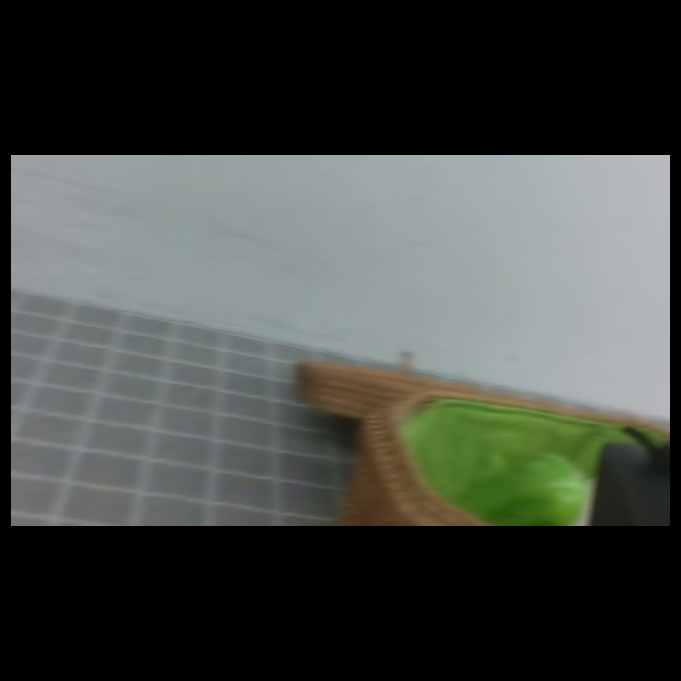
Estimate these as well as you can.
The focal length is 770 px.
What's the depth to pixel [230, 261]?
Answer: 70.8 cm
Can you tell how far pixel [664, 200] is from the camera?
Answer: 73.6 cm
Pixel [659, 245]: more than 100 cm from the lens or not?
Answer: No
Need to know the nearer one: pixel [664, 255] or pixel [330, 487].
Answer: Pixel [330, 487]
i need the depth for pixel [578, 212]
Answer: 73.1 cm
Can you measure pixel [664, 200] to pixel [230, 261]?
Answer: 41.9 cm
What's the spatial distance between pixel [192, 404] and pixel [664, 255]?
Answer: 48.0 cm
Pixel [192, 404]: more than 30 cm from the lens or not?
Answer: Yes
